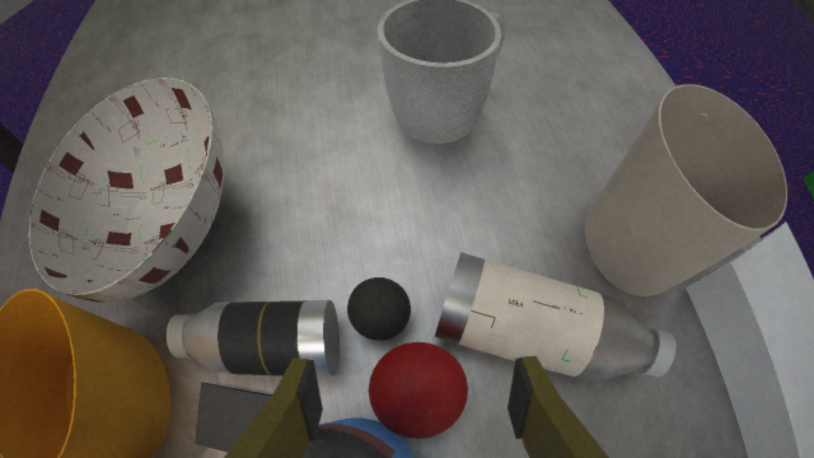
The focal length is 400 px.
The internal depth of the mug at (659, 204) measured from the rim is 118mm.
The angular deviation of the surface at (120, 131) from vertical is 23 deg.
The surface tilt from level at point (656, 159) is 90 deg.
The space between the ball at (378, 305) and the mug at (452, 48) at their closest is 121mm.
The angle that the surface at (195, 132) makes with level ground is 53 deg.
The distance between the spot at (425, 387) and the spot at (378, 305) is 57mm.
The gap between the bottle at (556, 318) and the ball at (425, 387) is 5mm.
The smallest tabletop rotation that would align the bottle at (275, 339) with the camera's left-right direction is 3 deg.
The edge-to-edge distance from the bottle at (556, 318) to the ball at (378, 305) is 18mm.
